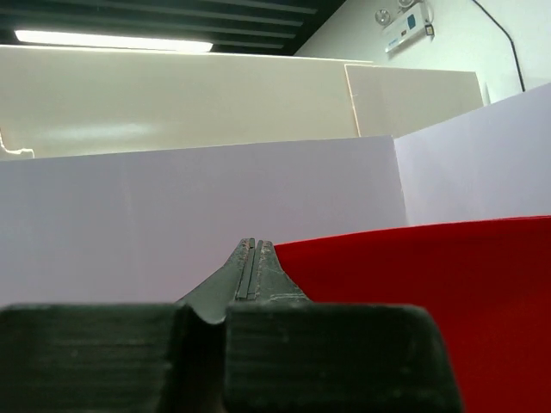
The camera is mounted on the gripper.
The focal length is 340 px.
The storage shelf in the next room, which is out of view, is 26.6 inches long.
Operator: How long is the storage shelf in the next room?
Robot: 26.6 inches
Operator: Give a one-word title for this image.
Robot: Workspace
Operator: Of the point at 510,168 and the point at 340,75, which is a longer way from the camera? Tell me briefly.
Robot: The point at 340,75 is deeper.
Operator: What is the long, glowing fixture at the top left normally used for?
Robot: It is normally used to light up a room.
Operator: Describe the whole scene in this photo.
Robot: A dark gripper at the bottom points toward a bright red surface and plain pale panels that meet at a corner. Behind them are a cream-coloured partition, a white wall with a small device mounted on it, and a dark ribbed ceiling with a bright strip light.
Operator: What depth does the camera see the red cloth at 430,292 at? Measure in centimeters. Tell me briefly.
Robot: Its depth is about 17.8 centimetres.
